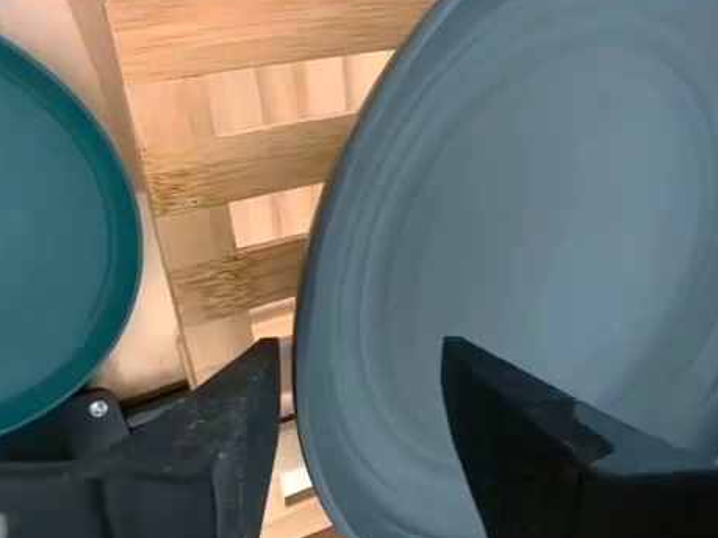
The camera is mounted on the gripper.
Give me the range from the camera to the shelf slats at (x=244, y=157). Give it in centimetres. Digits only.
10.9
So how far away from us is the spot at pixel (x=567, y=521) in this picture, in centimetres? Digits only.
6.5
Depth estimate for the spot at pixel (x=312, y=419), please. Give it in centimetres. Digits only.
10.1
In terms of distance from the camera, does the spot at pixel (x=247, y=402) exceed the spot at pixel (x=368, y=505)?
no
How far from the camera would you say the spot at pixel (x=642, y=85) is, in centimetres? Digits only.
13.7
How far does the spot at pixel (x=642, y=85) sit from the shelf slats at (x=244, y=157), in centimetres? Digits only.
10.5
